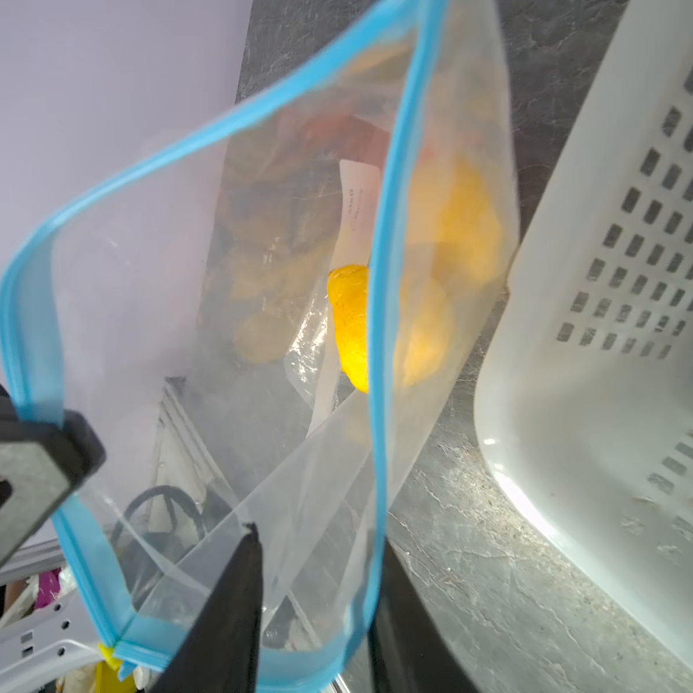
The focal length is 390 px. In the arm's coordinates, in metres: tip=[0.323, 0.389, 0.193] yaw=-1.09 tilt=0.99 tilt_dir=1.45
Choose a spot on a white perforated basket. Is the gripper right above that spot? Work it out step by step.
White perforated basket: at (670, 414)
Going straight down, the gripper lands at: (570, 438)
Error right in the picture: about 0.043 m
Error up in the picture: about 0.020 m
Picture right, in the arm's axes = (cos(yaw), sin(yaw)) = (cos(-1.09), sin(-1.09)) = (0.462, -0.887)
Picture up, in the arm's axes = (-sin(yaw), cos(yaw)) = (0.887, 0.462)
Move = error right * picture right + error up * picture up = 0.043 * (0.462, -0.887) + 0.020 * (0.887, 0.462) = (0.038, -0.029) m
Goal = tip + move = (0.323, 0.389) + (0.038, -0.029) = (0.361, 0.360) m
Distance to move = sqrt(0.038^2 + (-0.029)^2) = 0.048 m
Lined up (within 0.02 m)? 0.048 >= 0.02, so no
